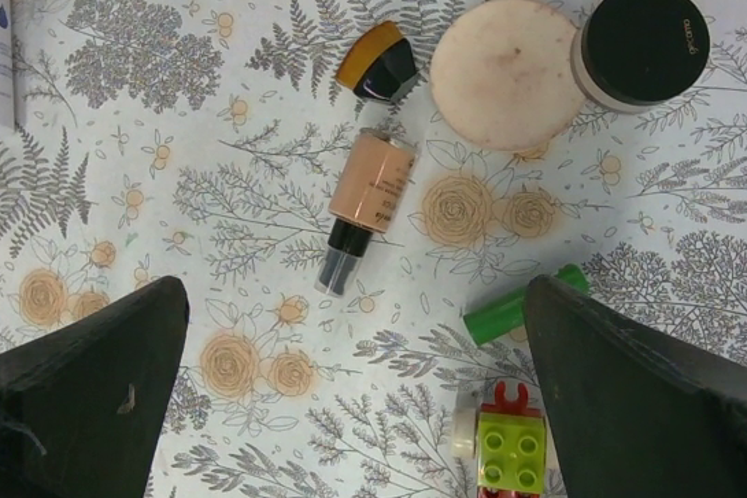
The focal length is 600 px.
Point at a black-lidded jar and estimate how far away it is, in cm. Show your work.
Pixel: (640, 48)
Opposite edges: (597, 6), (681, 91)
Size in pixels = sqrt((681 - 597)^2 + (91 - 6)^2) = 120 px
True size: about 6.0 cm
Distance = focal length * true size / size in pixels = 600 * 6.0 / 120 = 30.0 cm
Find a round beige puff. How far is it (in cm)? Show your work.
Pixel: (507, 96)
Opposite edges: (496, 0), (514, 150)
Size in pixels = sqrt((514 - 496)^2 + (150 - 0)^2) = 151 px
True size: about 8.7 cm
Distance = focal length * true size / size in pixels = 600 * 8.7 / 151 = 34.6 cm
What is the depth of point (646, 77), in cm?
29.7
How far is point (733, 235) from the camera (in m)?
0.313
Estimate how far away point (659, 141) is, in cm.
32.5
